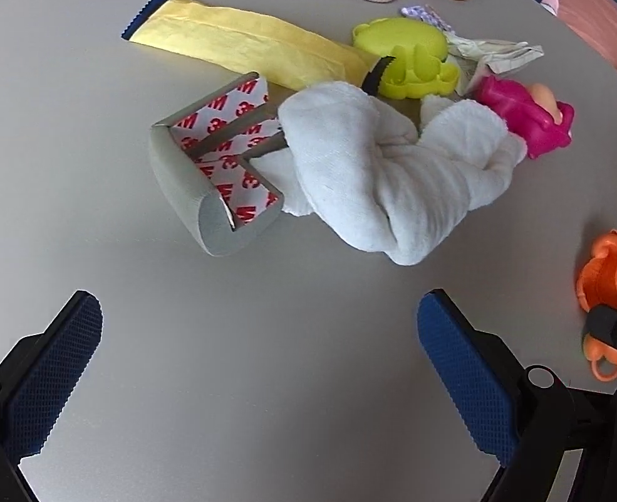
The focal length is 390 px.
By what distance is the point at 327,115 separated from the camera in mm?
123

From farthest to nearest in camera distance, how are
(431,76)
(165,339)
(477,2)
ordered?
(477,2) → (431,76) → (165,339)

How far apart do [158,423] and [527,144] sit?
22.9cm

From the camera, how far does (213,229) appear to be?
122mm

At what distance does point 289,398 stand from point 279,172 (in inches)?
3.38

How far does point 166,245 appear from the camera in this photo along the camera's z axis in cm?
15.3

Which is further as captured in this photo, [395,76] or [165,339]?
[395,76]

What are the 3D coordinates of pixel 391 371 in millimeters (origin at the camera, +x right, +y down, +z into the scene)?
(35, 50, 154)

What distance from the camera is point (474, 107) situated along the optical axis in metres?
0.145

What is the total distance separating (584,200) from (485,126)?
0.408 feet

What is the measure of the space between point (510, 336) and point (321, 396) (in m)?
0.097

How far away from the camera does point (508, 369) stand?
0.077m

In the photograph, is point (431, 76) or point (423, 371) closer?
point (423, 371)

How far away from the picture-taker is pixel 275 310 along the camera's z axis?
0.153 meters

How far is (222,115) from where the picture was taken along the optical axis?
15.0 cm

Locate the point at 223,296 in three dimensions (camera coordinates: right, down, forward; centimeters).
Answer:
(-3.3, 1.8, 15.1)

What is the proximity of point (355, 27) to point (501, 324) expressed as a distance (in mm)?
181

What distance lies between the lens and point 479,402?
78 millimetres

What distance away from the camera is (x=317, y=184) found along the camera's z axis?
12.5 cm

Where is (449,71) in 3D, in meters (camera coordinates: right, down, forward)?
(0.076, -0.089, 0.176)

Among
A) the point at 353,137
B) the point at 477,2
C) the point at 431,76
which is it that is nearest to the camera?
the point at 353,137

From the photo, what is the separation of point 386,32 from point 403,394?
0.177 metres

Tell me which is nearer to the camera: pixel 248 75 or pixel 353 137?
pixel 353 137
